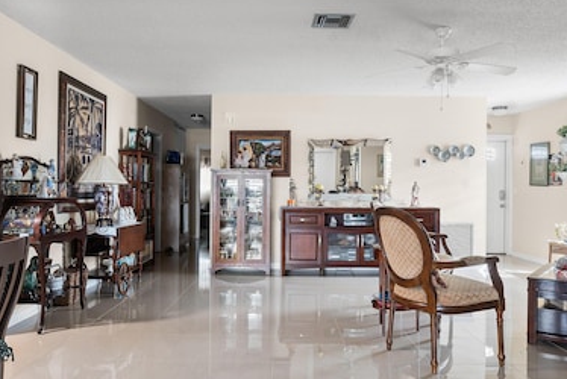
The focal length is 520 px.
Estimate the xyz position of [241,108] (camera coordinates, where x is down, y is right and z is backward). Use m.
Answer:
(-1.09, -0.57, -7.02)

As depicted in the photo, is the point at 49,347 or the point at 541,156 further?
the point at 541,156

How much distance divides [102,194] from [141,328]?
6.75 ft

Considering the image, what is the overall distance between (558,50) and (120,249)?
14.6 ft

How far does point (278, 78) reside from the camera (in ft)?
19.6

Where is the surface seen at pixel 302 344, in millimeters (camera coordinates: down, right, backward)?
(1058, 127, -3479)

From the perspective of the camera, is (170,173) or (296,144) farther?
(170,173)

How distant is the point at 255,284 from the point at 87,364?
2957mm

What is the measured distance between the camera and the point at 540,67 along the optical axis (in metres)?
5.38

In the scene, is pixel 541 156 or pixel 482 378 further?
pixel 541 156

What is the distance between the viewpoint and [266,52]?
4.87 m

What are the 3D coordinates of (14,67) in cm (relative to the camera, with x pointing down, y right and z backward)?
(-97, -214, -411)

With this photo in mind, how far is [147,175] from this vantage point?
7.38m

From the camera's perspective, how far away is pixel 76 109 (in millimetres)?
5176

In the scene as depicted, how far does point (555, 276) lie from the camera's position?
3.49 meters

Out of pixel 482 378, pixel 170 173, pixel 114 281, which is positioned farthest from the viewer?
pixel 170 173

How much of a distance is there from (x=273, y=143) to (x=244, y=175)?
2.27 feet

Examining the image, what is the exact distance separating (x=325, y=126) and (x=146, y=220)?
282 cm

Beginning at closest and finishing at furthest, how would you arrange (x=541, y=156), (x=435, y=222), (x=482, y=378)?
(x=482, y=378) < (x=435, y=222) < (x=541, y=156)

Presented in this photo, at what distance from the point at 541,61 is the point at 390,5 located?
235 cm

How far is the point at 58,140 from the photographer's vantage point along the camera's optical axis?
4813 mm

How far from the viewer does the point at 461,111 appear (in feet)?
23.2

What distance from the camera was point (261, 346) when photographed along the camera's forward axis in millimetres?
3437
